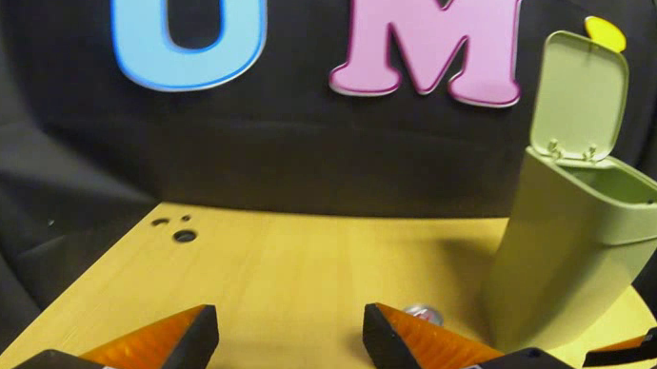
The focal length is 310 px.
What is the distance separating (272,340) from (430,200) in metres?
0.449

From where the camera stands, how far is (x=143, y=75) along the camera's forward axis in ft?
1.472

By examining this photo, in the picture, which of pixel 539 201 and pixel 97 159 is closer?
pixel 539 201

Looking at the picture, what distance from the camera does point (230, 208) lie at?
2.281 ft

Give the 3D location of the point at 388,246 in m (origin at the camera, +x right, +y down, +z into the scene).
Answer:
(0.123, 0.141, 0.593)

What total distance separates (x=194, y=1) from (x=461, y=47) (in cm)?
46.1

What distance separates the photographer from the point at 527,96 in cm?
47.6

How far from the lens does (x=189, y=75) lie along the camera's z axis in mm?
460

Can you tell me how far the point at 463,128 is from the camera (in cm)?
53.0

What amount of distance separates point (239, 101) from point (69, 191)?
1.628 ft

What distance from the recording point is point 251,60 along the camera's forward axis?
17.95 inches

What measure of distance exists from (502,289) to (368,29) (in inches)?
19.70

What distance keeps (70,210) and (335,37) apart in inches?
28.86

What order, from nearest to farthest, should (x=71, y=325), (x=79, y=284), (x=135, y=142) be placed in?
(x=71, y=325) → (x=79, y=284) → (x=135, y=142)

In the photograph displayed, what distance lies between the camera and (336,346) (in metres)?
0.366

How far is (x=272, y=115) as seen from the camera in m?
0.520

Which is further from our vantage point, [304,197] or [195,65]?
[304,197]

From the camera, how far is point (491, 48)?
1.428 feet

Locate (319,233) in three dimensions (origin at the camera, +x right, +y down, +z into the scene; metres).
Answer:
(-0.018, 0.116, 0.630)

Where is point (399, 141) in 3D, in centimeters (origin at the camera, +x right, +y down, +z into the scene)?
(13.3, -9.0, 55.0)

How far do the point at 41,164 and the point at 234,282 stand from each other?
1.832 ft

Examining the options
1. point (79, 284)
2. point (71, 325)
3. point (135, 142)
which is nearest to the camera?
point (71, 325)

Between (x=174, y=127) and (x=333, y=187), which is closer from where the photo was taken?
(x=174, y=127)
